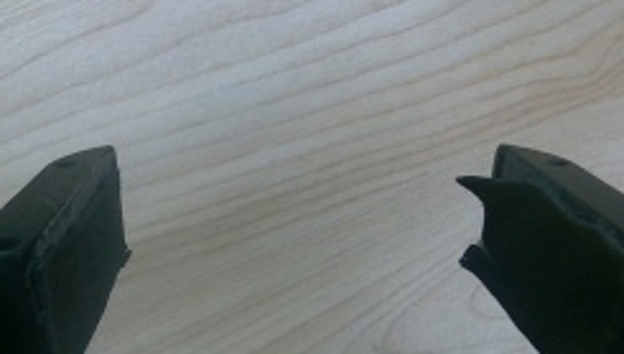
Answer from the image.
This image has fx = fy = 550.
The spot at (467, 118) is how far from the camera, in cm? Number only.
18.4
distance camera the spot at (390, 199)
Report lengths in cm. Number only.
17.8
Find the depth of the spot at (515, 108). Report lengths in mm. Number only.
186
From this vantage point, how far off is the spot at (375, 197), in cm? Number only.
17.7
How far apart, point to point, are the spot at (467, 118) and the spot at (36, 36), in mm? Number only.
143
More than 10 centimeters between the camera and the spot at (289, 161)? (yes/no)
yes
